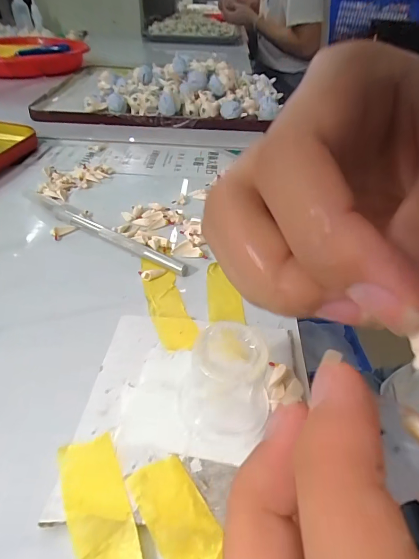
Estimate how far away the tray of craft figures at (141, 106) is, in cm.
45.2
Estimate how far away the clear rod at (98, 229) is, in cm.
24.1
